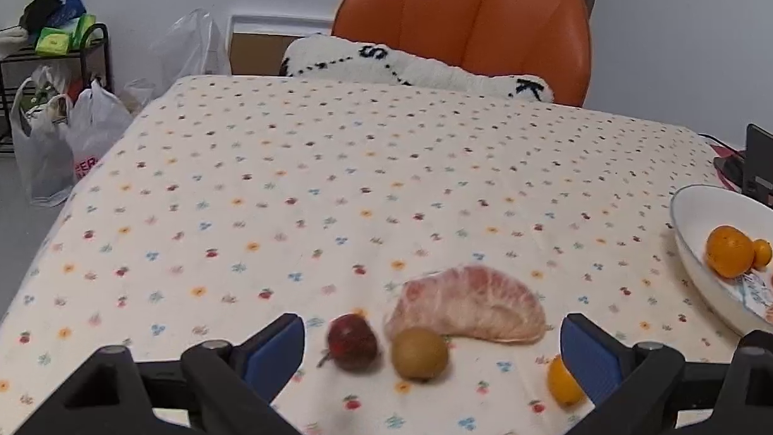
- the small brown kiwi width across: 0.027 meters.
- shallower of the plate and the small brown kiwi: The small brown kiwi.
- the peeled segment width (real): 0.038 meters.
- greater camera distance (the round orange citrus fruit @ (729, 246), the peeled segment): The round orange citrus fruit.
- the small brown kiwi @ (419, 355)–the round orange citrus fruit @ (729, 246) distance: 0.257 meters.
